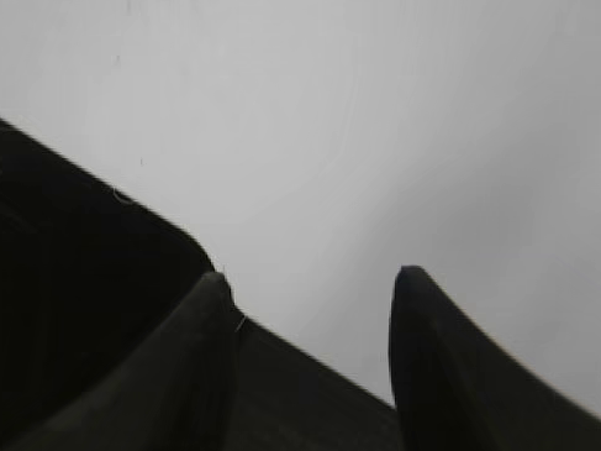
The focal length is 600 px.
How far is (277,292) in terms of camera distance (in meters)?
0.358

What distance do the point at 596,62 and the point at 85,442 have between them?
347mm

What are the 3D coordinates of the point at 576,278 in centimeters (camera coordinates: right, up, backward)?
(16.2, -3.1, -35.3)

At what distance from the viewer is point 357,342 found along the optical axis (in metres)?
0.362

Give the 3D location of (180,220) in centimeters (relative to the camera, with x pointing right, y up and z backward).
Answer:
(-6.9, 0.3, -35.1)

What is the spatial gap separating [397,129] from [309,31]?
7.4 cm

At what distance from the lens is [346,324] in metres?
0.360

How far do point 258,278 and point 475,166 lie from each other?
0.141 meters

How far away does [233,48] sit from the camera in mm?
334

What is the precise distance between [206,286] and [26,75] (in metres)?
0.281

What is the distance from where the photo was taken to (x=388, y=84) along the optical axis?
336 mm

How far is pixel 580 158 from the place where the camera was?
0.342 m

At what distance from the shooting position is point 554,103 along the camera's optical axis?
1.107ft

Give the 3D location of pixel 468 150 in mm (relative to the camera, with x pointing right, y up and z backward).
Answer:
(96, 43, -342)

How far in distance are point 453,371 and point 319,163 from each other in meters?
0.267

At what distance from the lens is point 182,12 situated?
0.331 m

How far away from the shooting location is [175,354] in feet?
0.288

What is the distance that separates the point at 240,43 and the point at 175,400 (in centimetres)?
28.5
